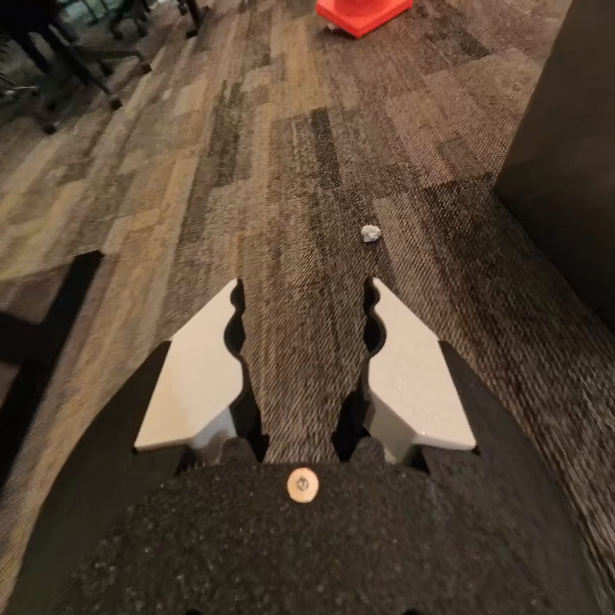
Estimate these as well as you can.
1. What's the distance from my viewpoint to the spot at (x=390, y=471)? Say it as you would aloud.
Fifty-two millimetres
2. Distance from camera to the spot at (x=229, y=18) minus distance to the spot at (x=384, y=405): what is it? Say it as you would aloud.
One thousand five hundred ninety-one millimetres
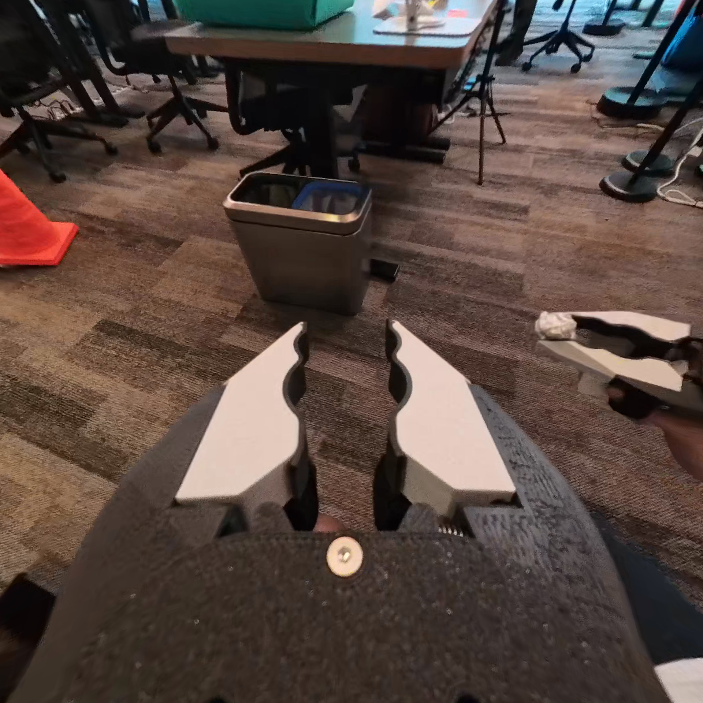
3. What's the distance from my viewpoint to the spot at (x=481, y=148)? Say it as you would aloud.
One thousand five hundred fifty millimetres
4. Distance from camera to the spot at (x=467, y=204) minus distance to the spot at (x=620, y=369): what is it? Say it as you would aloud.
One thousand two hundred thirty-eight millimetres
